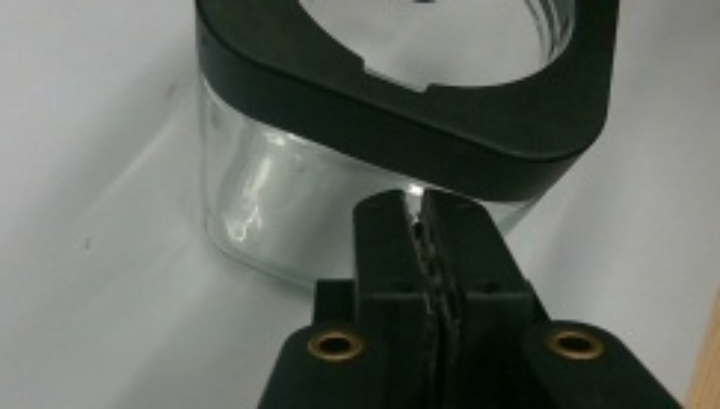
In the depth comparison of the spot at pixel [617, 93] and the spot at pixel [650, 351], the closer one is the spot at pixel [650, 351].
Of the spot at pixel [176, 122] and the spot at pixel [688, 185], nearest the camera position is the spot at pixel [176, 122].
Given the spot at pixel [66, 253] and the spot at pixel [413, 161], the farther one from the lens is the spot at pixel [66, 253].
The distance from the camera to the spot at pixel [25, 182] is 7 inches.
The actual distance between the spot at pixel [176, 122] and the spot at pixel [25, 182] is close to 2 inches.
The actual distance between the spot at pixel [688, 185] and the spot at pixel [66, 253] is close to 8 inches.
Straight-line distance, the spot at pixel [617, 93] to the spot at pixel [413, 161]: 7 inches.
